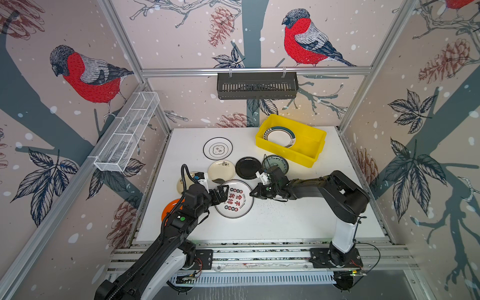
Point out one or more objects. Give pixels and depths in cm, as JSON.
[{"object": "white plate green red rim", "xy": [283, 136], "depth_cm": 118.1}, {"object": "white plate thin green rim", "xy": [215, 148], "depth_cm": 113.9}]
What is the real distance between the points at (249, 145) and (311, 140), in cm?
39.3
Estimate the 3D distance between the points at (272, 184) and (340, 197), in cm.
35.7
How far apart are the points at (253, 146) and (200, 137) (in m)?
0.358
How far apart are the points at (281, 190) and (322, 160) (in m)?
0.459
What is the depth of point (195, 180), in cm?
71.7
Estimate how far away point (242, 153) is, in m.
1.113
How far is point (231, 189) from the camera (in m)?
0.948
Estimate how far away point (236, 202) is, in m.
0.905
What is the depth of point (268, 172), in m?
0.793
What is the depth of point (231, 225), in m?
0.848
